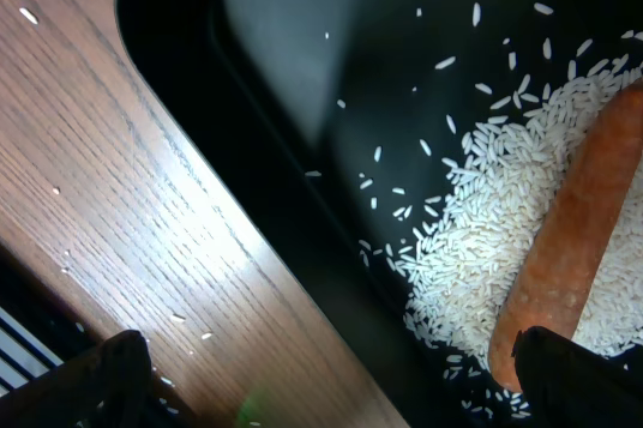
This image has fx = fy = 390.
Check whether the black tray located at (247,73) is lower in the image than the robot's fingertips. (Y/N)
N.
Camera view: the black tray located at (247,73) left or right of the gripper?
Left.
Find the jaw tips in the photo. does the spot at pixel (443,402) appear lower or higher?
Lower.
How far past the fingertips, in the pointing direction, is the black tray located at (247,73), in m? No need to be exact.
0.08m.
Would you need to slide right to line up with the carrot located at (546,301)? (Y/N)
Y.
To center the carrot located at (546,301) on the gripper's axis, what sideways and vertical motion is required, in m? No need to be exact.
Right by 0.08m, down by 0.02m.
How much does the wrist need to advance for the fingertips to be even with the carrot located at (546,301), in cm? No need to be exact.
5cm.
